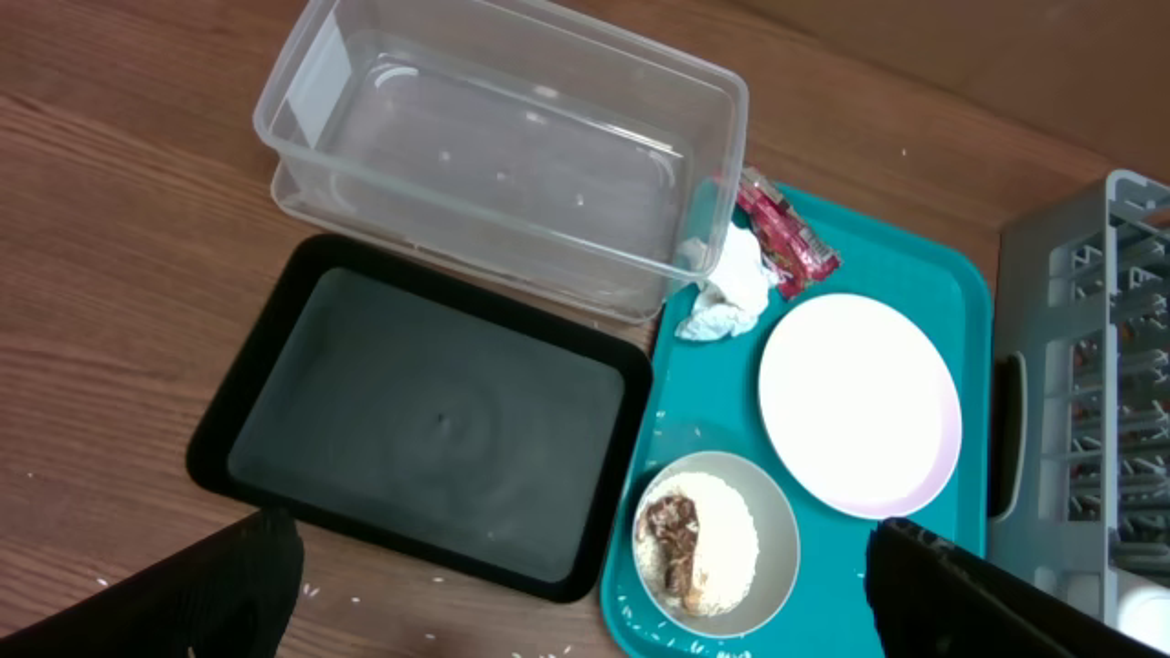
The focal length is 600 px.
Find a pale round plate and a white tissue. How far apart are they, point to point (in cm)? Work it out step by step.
Pale round plate: at (860, 395), depth ≈ 50.7 cm
White tissue: at (737, 286), depth ≈ 47.8 cm
Offset in the image plane ≈ 14.5 cm
Depth offset = 50.7 - 47.8 = 2.9 cm
Distance = √(offset in the image plane² + depth offset²) = √(14.5² + 2.9²) = 14.8 cm
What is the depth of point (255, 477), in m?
0.394
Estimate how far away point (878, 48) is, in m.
0.624
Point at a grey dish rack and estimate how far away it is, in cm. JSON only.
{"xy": [1083, 313], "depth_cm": 49.0}
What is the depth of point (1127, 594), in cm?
39.0
